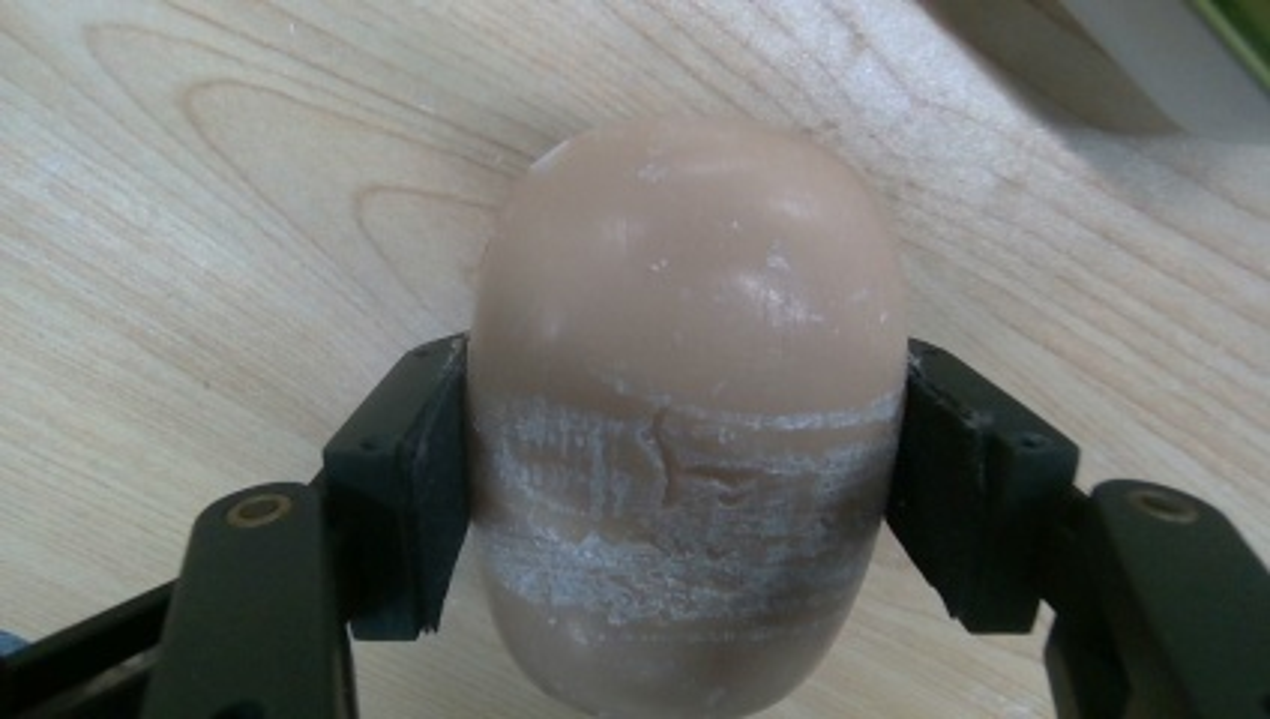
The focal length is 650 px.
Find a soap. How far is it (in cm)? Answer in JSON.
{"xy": [684, 349], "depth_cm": 7.0}
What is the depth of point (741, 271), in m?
0.070
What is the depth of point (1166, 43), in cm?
7.8
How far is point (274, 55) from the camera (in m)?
0.101
